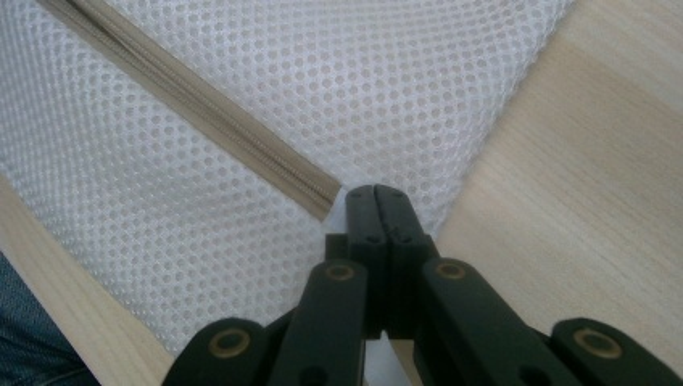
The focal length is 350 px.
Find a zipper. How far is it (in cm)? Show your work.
Pixel: (194, 103)
Endpoints: (178, 113), (203, 81)
Size in pixels = √((203 − 178)² + (113 − 81)²) = 41 px
True size ≈ 1.3 cm
Distance from the camera = focal length × true size ÷ size in pixels = 350 × 1.3 ÷ 41 = 11.1 cm
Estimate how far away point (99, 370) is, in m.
0.123
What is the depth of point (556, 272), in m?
0.105
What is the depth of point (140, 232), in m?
0.102
